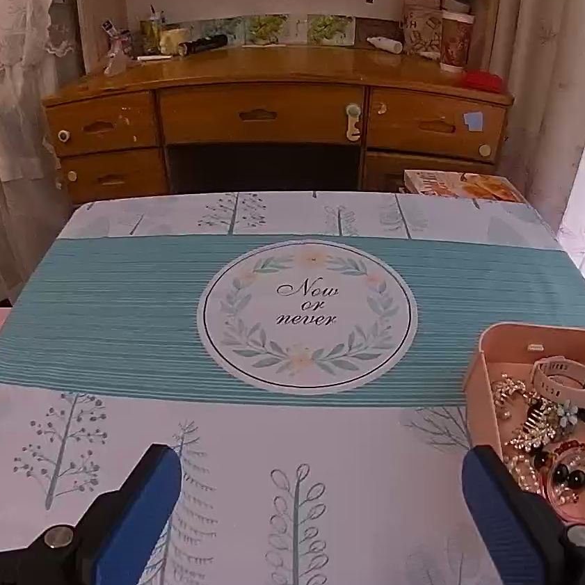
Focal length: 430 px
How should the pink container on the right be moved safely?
Keep it level and lift it gently so that its contents do not spill or tangle.
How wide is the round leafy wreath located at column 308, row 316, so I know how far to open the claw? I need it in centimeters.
19.9
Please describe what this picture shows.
A robot's gripper is positioned over a surface covered with a teal and white printed cloth, with a pink box of jewellery on the right and a wooden desk with drawers behind.
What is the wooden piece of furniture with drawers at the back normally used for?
Working at and storing items
